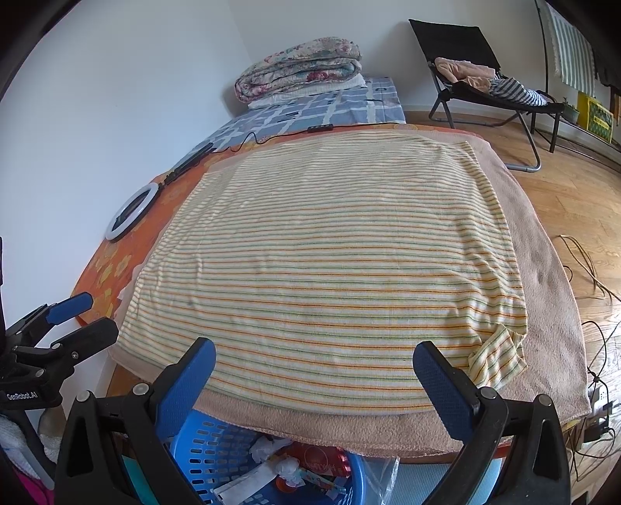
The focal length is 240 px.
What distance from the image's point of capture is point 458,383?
64mm

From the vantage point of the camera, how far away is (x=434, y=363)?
7.8 cm

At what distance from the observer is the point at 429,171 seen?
0.316 m

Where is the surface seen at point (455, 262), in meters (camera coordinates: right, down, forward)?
(0.152, -0.008, 0.220)

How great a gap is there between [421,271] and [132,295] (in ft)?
1.425

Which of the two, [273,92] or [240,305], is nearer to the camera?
[240,305]

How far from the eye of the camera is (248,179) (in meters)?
0.429

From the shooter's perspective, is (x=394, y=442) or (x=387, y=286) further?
(x=387, y=286)

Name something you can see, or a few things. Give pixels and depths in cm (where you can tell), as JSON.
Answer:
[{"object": "colourful wrapper", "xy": [318, 480]}, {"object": "red packet", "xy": [322, 460], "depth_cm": 28.8}, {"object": "ring light", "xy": [132, 212]}, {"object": "striped towel", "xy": [322, 272], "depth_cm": 25.5}, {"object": "blue plastic basket", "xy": [210, 451], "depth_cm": 26.8}]

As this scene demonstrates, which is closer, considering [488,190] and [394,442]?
[394,442]

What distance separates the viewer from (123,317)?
30.5 centimetres

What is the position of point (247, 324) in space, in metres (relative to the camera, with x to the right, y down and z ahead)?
(-0.068, 0.058, 0.241)

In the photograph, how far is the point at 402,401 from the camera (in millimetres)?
159

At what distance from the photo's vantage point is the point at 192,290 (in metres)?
0.288

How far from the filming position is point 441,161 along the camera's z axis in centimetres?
32.6

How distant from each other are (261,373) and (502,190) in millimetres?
415

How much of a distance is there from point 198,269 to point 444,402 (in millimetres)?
323

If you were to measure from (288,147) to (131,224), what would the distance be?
0.496 meters
